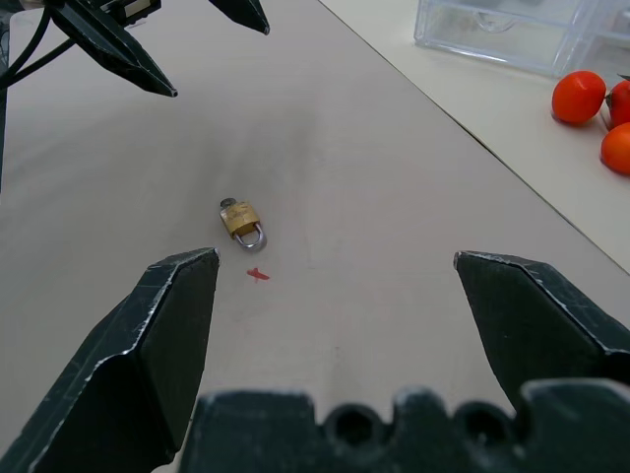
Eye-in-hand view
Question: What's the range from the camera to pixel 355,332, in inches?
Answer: 8.9

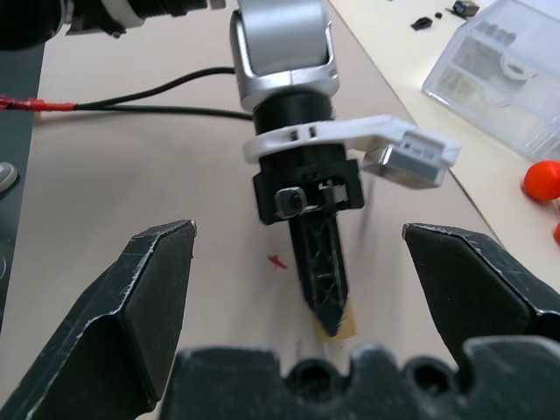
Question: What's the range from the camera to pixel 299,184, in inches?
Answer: 7.3

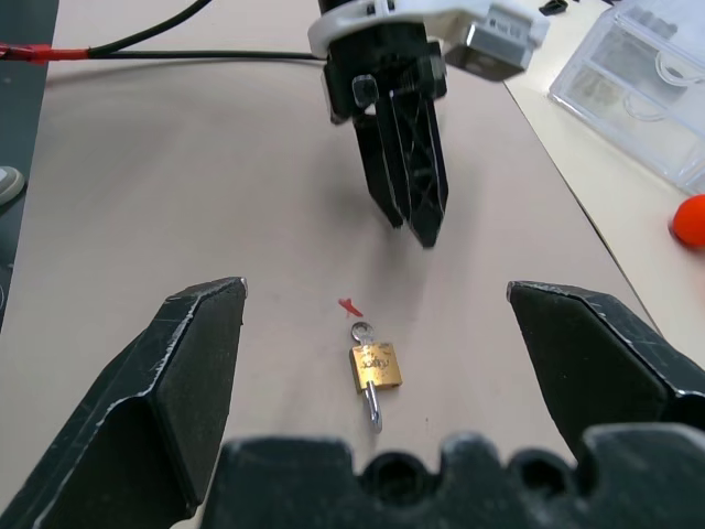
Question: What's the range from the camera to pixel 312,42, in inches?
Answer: 8.3

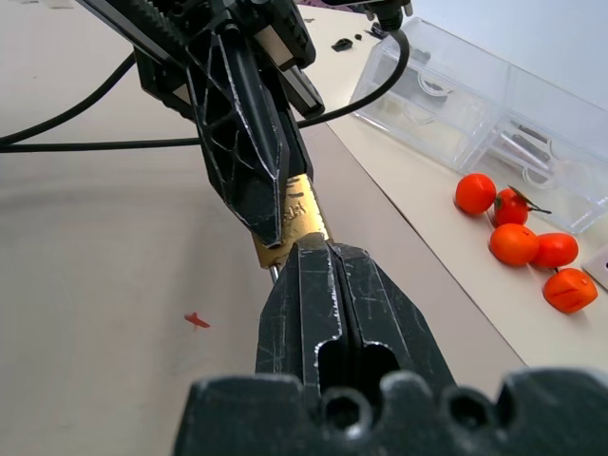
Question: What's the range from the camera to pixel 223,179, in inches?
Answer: 4.5

